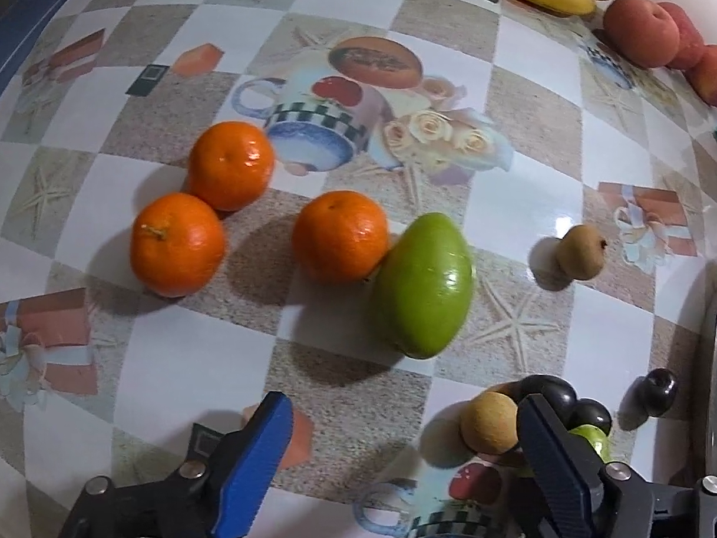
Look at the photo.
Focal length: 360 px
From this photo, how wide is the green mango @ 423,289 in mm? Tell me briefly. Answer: Around 35mm, I'd say.
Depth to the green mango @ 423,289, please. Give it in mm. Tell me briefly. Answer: The camera is 118mm from the green mango @ 423,289.
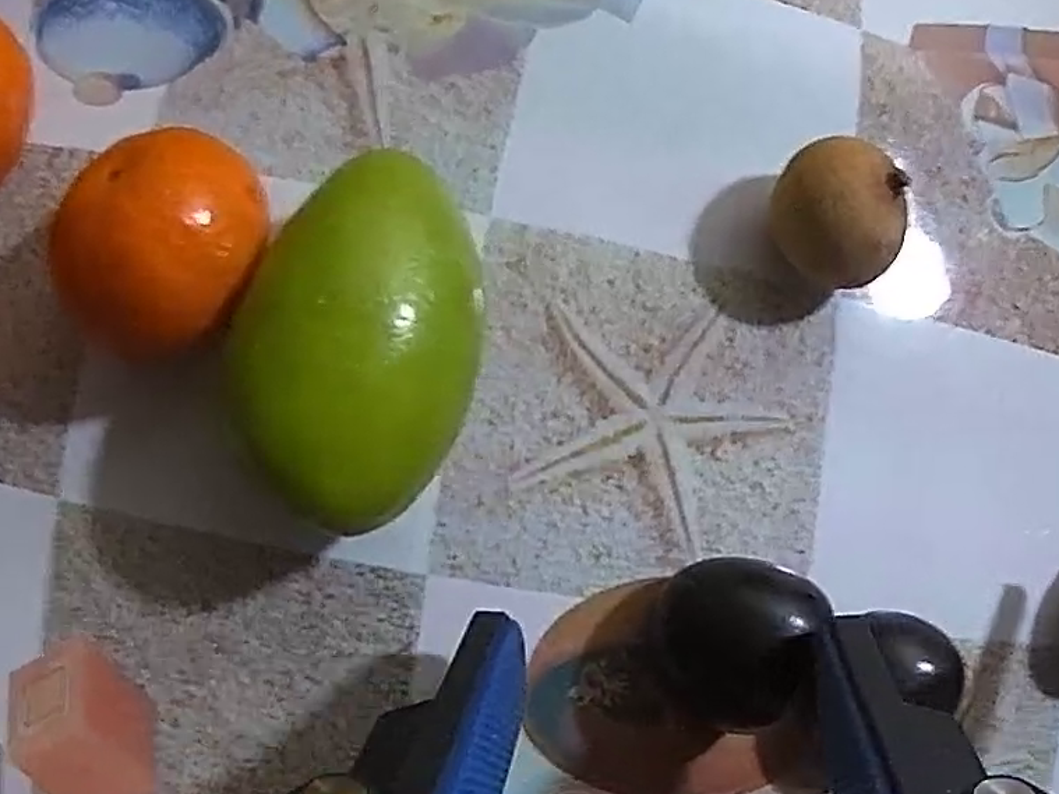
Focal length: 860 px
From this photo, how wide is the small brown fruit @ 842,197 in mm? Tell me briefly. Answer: Around 24mm, I'd say.
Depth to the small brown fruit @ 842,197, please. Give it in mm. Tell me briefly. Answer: The camera is 135mm from the small brown fruit @ 842,197.
